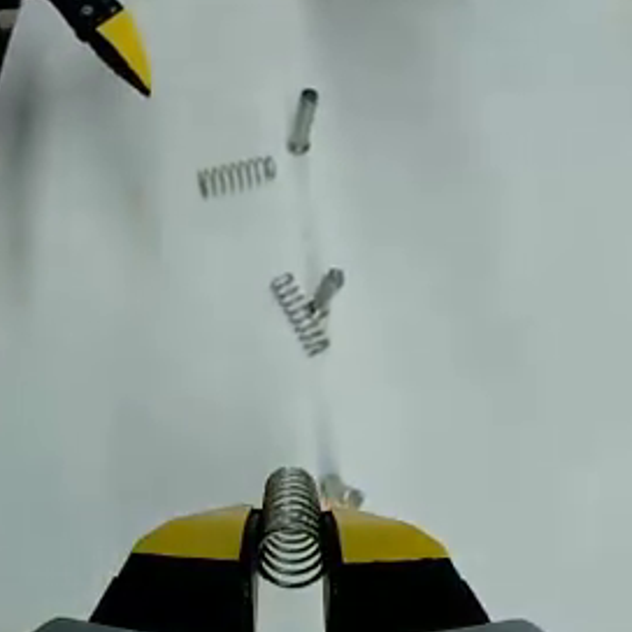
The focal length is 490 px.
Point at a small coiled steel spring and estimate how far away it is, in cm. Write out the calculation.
Position in the image: (305, 321)
Opposite edges: (281, 274), (322, 349)
Apparent size = √((322 - 281)² + (349 - 274)²) = 85 px
Physical size ≈ 5.5 cm
Depth = focal length × physical size / apparent size = 490 × 5.5 / 85 = 31.7 cm
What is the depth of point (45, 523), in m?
0.253
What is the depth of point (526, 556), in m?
0.274
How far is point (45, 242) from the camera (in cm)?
30.5
